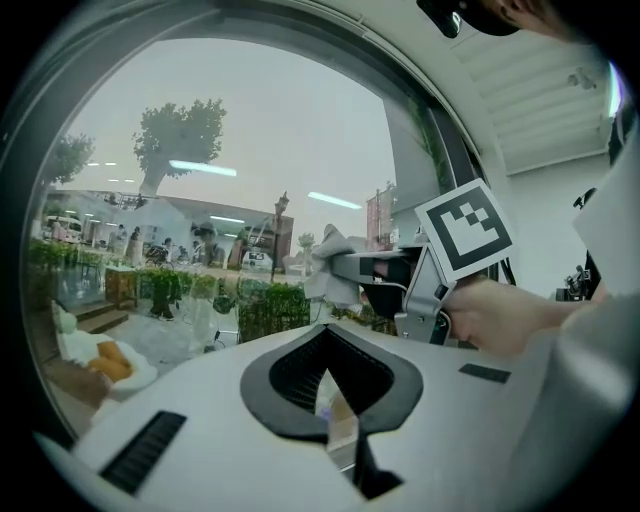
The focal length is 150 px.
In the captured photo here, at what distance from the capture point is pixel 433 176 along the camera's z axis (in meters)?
0.797

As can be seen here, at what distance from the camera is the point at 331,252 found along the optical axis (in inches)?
6.54

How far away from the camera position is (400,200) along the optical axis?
2.502 ft

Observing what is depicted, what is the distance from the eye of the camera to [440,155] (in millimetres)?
726

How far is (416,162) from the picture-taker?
0.824 meters

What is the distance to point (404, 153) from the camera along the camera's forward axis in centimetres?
79.6

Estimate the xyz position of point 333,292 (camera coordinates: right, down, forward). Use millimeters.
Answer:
(14, 45, 169)

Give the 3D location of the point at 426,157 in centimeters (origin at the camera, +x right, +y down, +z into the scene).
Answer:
(74.0, -67.7, 82.4)

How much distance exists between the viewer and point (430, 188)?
81.4cm

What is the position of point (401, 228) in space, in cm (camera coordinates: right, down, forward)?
(43.4, -13.6, 75.3)

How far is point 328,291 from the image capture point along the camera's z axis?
6.66 inches

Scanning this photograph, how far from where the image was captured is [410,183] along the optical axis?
0.803m
